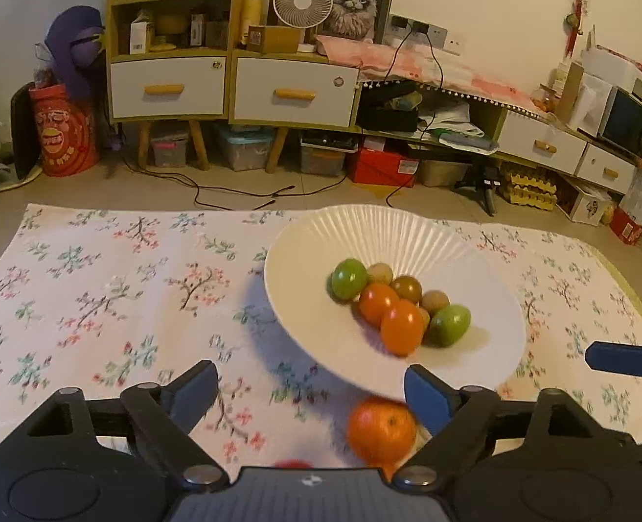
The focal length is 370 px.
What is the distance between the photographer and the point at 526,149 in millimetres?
1191

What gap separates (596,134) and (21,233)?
5.896ft

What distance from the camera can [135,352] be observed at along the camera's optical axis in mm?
232

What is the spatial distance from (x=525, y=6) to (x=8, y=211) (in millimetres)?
2073

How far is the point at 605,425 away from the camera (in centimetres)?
22.2

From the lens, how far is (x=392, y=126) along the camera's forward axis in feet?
3.634

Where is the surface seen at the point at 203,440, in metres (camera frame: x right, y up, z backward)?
(-0.071, -0.108, -0.195)

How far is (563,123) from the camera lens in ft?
3.844

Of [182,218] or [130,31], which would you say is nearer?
[182,218]

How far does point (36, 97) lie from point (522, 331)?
4.616 feet

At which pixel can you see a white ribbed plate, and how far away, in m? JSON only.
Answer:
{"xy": [420, 238], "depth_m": 0.342}

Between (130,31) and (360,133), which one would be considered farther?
(360,133)

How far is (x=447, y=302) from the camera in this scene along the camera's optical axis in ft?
0.910

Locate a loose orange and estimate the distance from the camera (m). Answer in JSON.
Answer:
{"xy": [380, 430], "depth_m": 0.187}

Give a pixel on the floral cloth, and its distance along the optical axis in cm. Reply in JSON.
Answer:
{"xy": [102, 292], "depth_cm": 26.7}

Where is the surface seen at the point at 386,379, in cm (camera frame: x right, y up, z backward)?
(4.0, -7.2, -21.4)

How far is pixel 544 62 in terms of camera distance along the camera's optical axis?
1.214 m

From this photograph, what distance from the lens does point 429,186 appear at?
4.285ft

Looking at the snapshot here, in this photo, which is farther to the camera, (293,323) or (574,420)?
(293,323)

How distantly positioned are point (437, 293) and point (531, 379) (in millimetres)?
115
